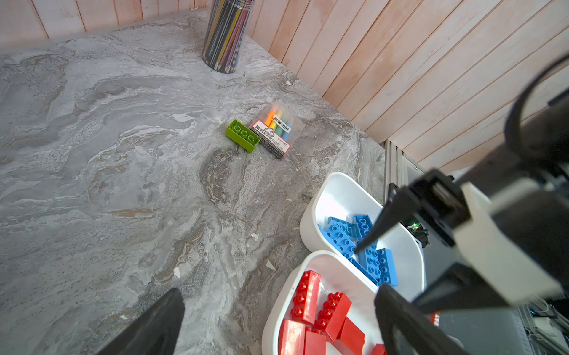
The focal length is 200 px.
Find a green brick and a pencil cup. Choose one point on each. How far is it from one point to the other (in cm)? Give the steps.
Green brick: pixel (238, 132), depth ≈ 38.9 cm
Pencil cup: pixel (230, 11), depth ≈ 39.3 cm
Gap across the image ≈ 22.6 cm
Depth gap = 39.3 - 38.9 = 0.4 cm
Total distance = √(gap across the image² + depth gap²) = √(22.6² + 0.4²) = 22.6 cm
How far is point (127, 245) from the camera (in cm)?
24.5
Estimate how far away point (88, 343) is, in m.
0.20
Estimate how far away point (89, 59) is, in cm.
34.2
